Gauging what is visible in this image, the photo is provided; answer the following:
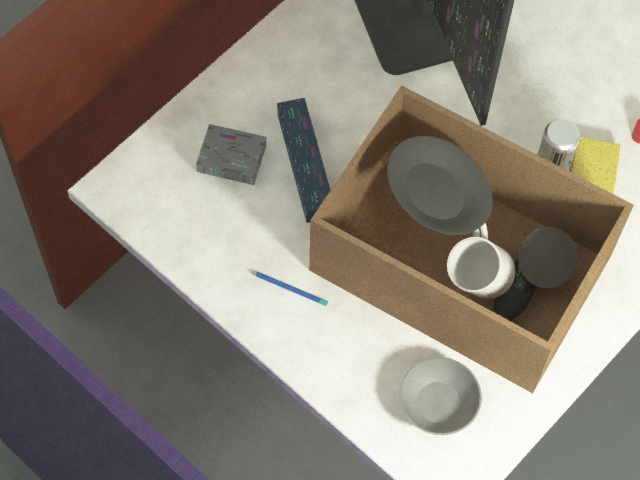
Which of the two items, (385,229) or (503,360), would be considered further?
(385,229)

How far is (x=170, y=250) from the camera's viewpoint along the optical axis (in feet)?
7.521

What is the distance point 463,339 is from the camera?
217.8cm

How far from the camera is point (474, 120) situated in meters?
2.401

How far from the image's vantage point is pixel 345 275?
222.2 cm

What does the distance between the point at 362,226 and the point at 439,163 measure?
0.174 meters

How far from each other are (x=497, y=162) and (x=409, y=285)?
9.90 inches

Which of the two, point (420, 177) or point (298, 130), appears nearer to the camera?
point (420, 177)

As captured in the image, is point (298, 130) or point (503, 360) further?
point (298, 130)

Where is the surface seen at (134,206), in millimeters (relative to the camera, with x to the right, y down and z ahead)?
(-285, -51, 2324)

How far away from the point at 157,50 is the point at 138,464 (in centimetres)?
89.4

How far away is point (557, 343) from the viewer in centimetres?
211.9

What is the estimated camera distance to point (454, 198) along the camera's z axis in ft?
7.192

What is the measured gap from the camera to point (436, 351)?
2.228 m

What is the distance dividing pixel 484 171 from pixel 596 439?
0.789m

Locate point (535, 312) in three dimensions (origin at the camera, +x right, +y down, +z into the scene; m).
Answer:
(0.321, 0.108, 2.255)

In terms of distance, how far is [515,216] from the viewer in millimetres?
2324
